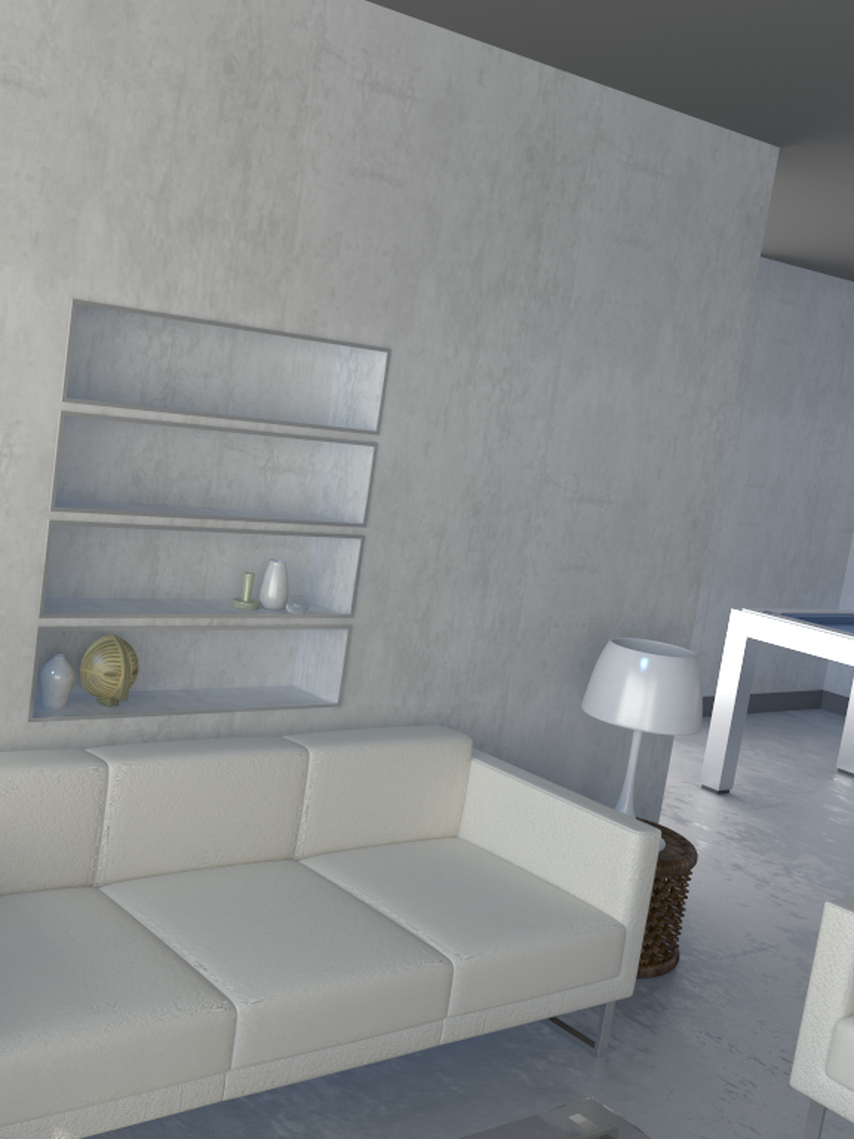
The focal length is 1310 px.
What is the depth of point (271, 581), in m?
3.534
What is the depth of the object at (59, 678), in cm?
325.1
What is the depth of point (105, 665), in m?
3.271
